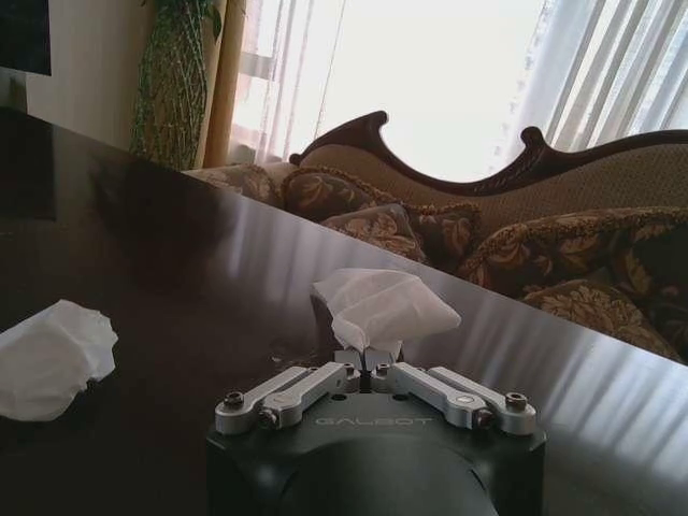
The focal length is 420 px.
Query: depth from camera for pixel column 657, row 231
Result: 44.1 inches
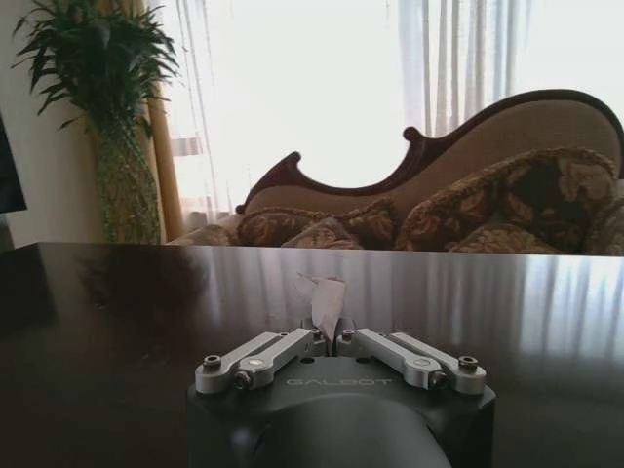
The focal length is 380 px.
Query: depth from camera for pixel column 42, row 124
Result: 94.8 inches
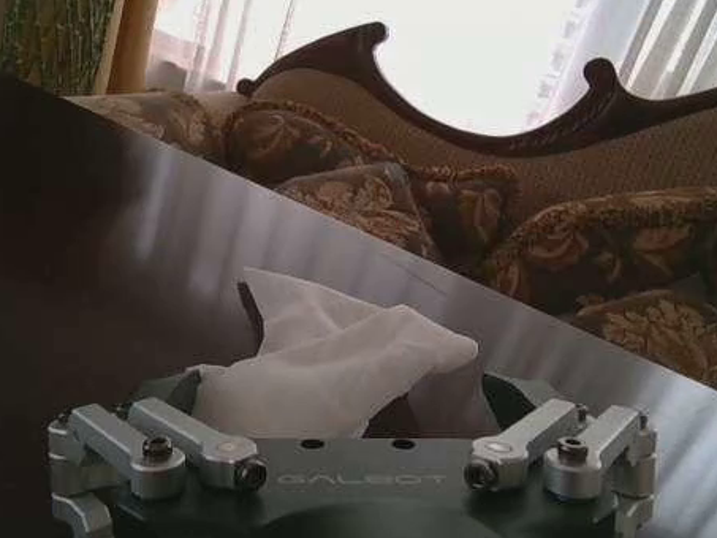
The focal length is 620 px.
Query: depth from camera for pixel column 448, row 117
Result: 84.3 inches
